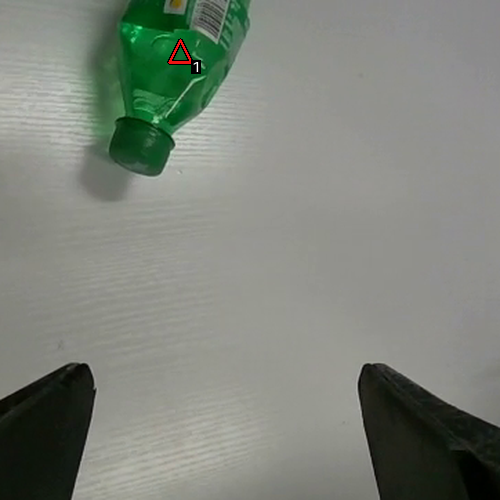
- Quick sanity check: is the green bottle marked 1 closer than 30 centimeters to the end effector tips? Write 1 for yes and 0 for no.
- 1
